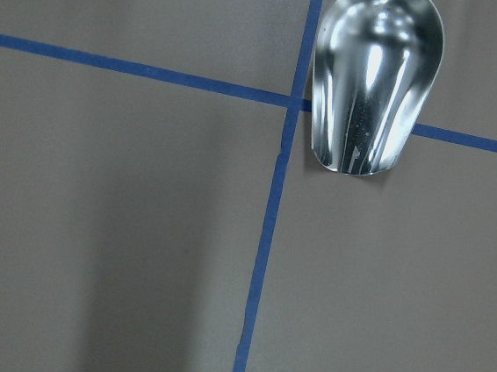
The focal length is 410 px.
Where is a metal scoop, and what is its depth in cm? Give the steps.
Pixel: (376, 76)
Endpoints: (313, 63), (436, 77)
Apparent span = √((436 − 313)² + (77 − 63)²) = 124 px
Real span ≈ 9.4 cm
Depth = focal length × real span / apparent span = 410 × 9.4 / 124 = 31.1 cm
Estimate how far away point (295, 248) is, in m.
0.34
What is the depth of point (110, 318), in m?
0.33
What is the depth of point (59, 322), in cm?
32.6
